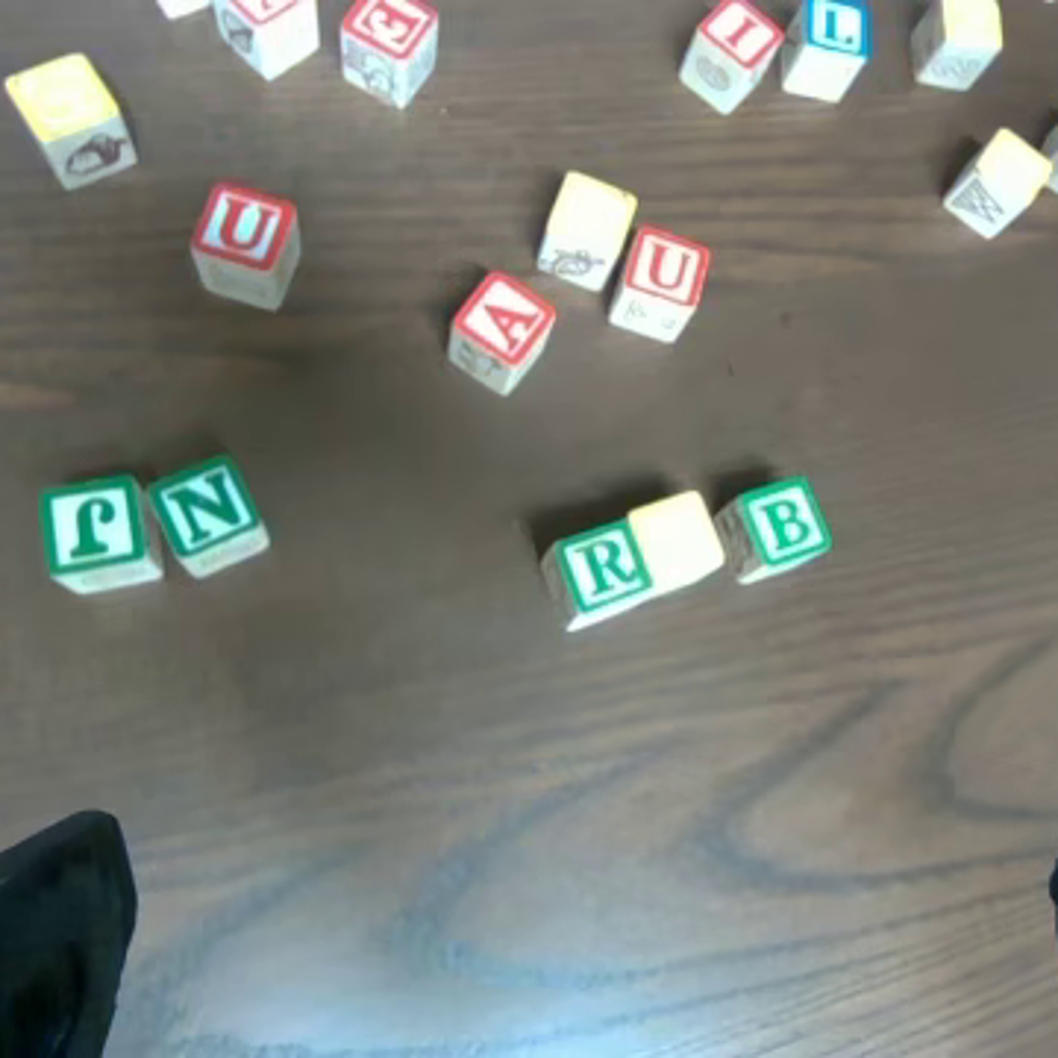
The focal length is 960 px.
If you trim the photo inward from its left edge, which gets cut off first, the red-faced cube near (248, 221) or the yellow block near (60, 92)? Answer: the yellow block
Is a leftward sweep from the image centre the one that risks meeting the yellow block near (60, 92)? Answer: yes
